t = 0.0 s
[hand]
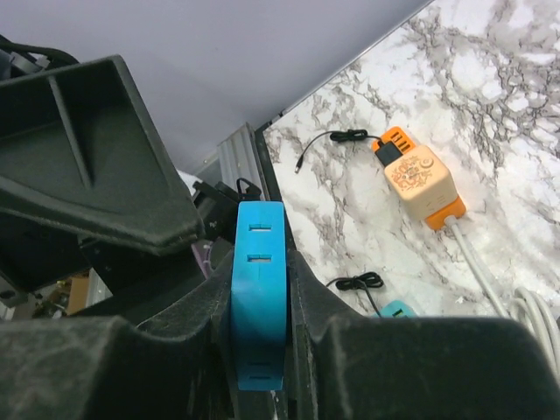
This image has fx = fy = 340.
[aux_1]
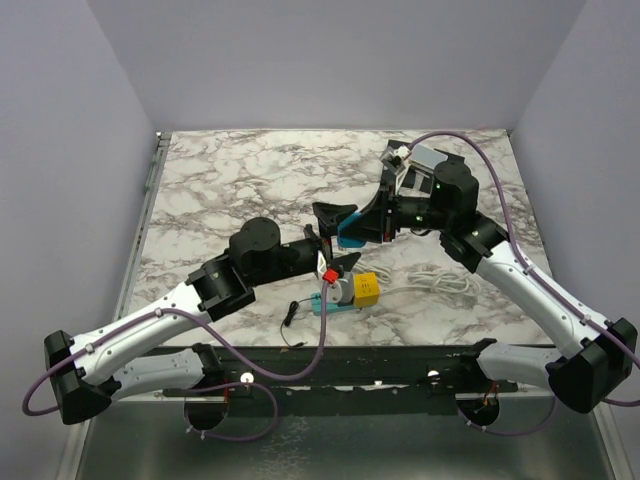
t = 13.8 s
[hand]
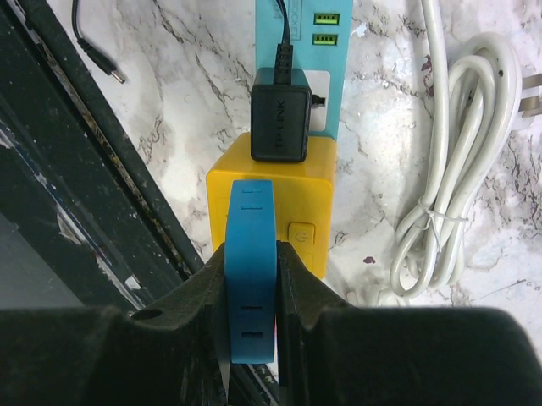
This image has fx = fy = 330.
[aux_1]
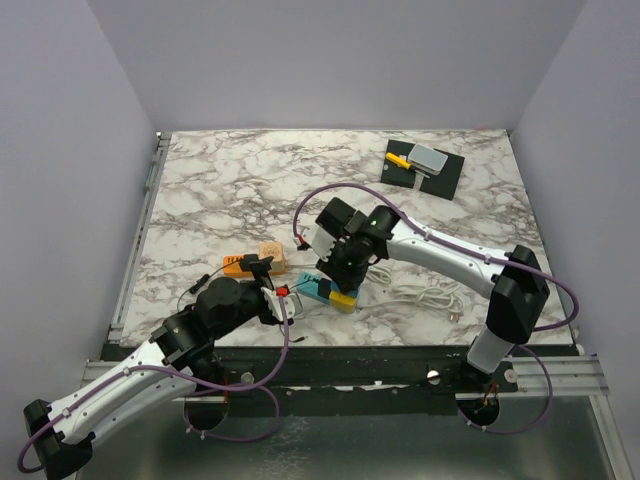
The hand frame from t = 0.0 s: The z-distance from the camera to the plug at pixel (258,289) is 9.5 centimetres.
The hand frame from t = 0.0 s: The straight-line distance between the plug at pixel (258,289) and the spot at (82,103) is 9.2 centimetres.
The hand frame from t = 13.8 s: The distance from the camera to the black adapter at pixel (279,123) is 14.5 centimetres.
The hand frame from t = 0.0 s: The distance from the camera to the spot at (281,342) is 9.6 centimetres.
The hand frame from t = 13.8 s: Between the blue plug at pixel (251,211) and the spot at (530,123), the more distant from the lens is the spot at (530,123).
